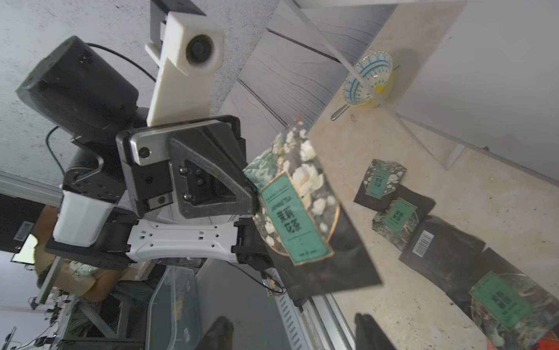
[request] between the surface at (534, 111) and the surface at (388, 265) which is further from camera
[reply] surface at (388, 265)
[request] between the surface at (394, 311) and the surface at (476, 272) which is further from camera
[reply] surface at (394, 311)
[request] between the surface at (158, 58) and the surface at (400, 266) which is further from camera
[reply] surface at (400, 266)
